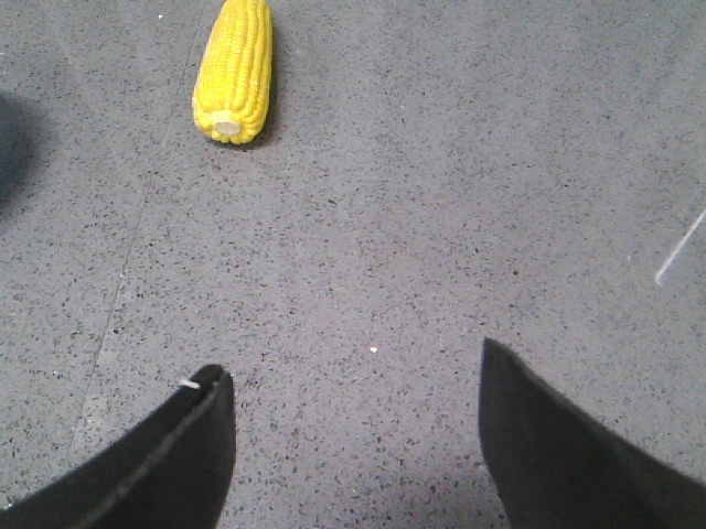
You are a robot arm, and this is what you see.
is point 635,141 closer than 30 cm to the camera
nope
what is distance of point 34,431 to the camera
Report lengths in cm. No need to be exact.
27 cm
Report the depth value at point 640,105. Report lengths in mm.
434 mm
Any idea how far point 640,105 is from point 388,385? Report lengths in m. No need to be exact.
0.32 m
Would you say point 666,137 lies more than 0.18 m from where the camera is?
yep
